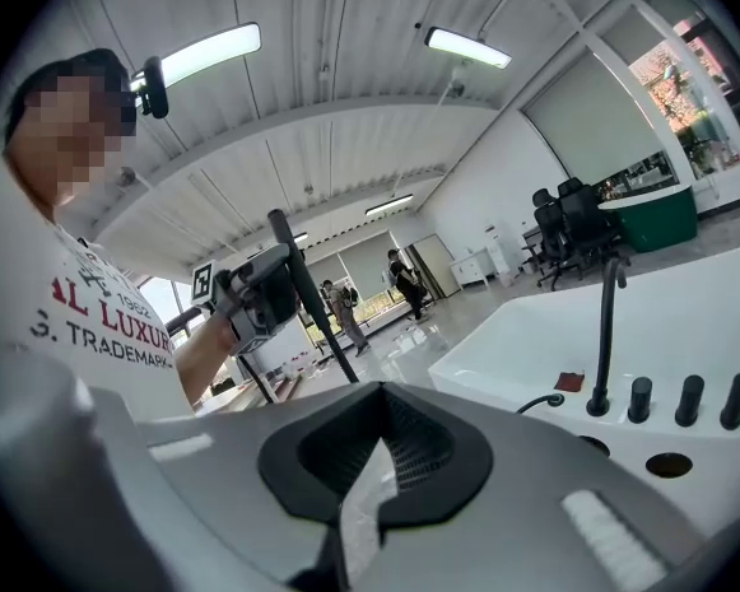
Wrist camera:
| sensor-to-surface at <222, 378> distance | 4.25 metres |
| the surface at <530, 131> → the surface at <399, 140> length | 2.10 metres |
| the surface at <455, 280> distance from lens | 4.82 metres |
| straight-line distance the surface at <471, 238> to the surface at <222, 378> | 7.21 metres |
| distance camera to the surface at <399, 140> | 2.30 metres |
| the surface at <530, 131> distance from viewpoint | 1.75 metres |
| greater camera distance (the surface at <305, 196>, the surface at <285, 350>) | the surface at <285, 350> |
| estimated depth of the surface at <471, 238> | 4.00 metres |
